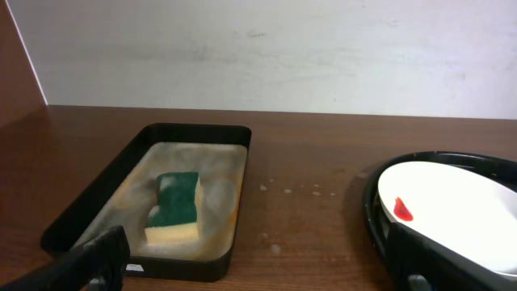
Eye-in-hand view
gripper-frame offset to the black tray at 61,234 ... left by 0.204 m, down by 0.129 m, forward by 0.130 m
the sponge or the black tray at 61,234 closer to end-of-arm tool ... the sponge
